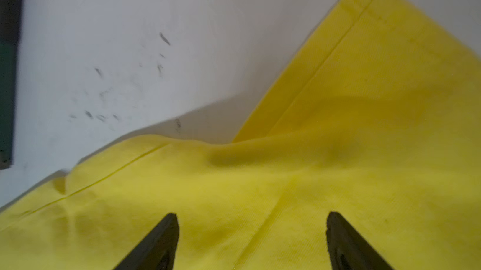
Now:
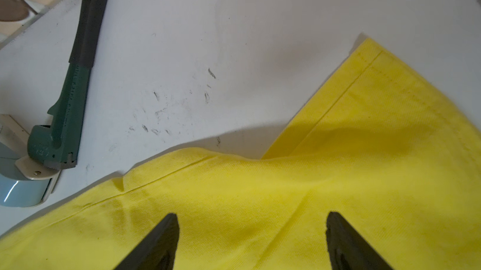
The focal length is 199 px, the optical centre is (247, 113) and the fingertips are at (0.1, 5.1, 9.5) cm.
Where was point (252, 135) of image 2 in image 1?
[218, 114]
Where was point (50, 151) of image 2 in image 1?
out of view
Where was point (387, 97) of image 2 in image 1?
[390, 51]
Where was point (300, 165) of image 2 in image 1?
[279, 148]
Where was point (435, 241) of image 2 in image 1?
[453, 233]
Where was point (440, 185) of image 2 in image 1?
[460, 162]
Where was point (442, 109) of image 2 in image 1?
[463, 62]
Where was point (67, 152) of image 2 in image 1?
out of view
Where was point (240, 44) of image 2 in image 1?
out of view
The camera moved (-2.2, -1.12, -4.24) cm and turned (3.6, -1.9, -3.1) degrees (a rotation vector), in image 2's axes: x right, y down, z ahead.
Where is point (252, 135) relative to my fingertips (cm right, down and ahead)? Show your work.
In image 1: (218, 114)
Lens distortion: small
With the camera's turn undone = (218, 114) rotated by (-3.6, 1.9, 3.1) degrees = (224, 125)
Shift in x = 224 - 252 = -28 px
Pixels from centre = 224 - 247 = -23 px
Depth = (focal length * move right - pixels from centre * move ahead) / shift = (199 * (-2.2) - (-23) * (-4.24)) / (-28) = (-437.8 - 97.52) / (-28) = -535.32 / (-28) = 19.1 cm
Right of the camera ≈ 0.4 cm
Down from the camera ≈ 1.9 cm
Offset = (right, down, depth) - fingertips = (0.4, 1.9, 19.1) - (0.1, 5.1, 9.5) = (0.3, -3.2, 9.6) cm
Between the fingers? no
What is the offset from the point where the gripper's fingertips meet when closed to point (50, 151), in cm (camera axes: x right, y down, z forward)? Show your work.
In image 1: out of view, so can't triangulate
Estimated depth ≈ 23.2 cm
Right of the camera ≈ -23.2 cm
Down from the camera ≈ 4.1 cm
Offset = (right, down, depth) - fingertips = (-23.2, 4.1, 23.2) - (0.1, 5.1, 9.5) = (-23.3, -1.0, 13.7) cm
Between the fingers? no
